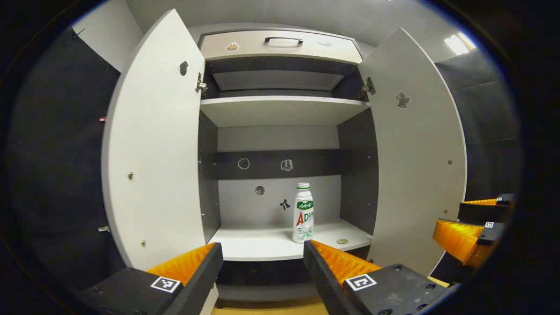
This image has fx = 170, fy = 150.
Question: The bottle at (x=302, y=220) — depth?
Answer: Roughly 46.0cm.

Question: How far off is the small round disc at (x=342, y=241) from whoever took this picture?
Answer: Roughly 44.0cm.

Question: does the open cabinet at (x=284, y=110) sit further than 100cm away from the lens
Answer: No.

Question: Please report the distance between the lens and the surface at (x=332, y=163).
Answer: Roughly 72.4cm.

